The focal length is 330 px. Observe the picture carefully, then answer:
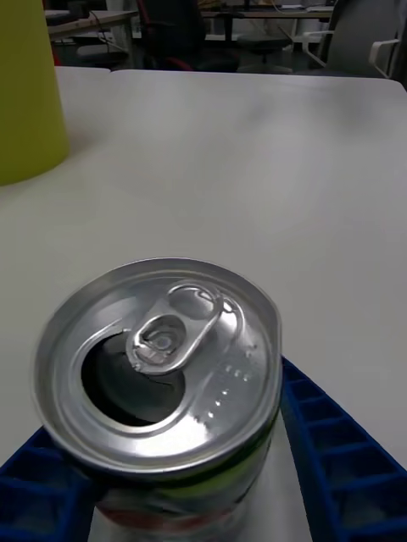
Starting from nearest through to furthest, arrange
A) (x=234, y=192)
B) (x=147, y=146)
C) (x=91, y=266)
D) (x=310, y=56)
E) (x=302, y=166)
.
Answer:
(x=91, y=266) < (x=234, y=192) < (x=302, y=166) < (x=147, y=146) < (x=310, y=56)

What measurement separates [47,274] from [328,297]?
7.69 inches

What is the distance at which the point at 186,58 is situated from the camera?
7.677 feet

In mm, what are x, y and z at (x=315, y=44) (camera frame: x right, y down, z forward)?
(843, -1699, 2452)

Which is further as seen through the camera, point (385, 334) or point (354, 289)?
point (354, 289)

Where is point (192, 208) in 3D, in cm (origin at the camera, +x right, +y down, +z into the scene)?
(-0.9, -5.8, 30.2)

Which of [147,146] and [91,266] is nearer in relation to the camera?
[91,266]

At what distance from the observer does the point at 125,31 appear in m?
2.649

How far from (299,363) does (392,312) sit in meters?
0.074

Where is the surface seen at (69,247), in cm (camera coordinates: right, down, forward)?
(-10.5, -2.0, 26.3)

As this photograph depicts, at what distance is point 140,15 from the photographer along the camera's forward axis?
2.155 metres

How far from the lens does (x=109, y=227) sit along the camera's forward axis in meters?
0.283

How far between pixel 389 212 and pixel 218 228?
0.151 m

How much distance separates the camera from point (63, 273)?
0.240 meters

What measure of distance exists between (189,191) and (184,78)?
478 millimetres

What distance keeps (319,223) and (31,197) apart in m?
0.271

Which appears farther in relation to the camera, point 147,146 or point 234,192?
point 147,146

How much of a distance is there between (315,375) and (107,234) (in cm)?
19.2

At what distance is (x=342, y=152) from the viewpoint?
385 mm

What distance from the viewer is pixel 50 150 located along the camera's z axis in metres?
0.364

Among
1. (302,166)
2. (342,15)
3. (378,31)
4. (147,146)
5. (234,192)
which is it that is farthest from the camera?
(342,15)

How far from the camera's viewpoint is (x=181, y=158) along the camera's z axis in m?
0.384

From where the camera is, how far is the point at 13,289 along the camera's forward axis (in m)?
0.230
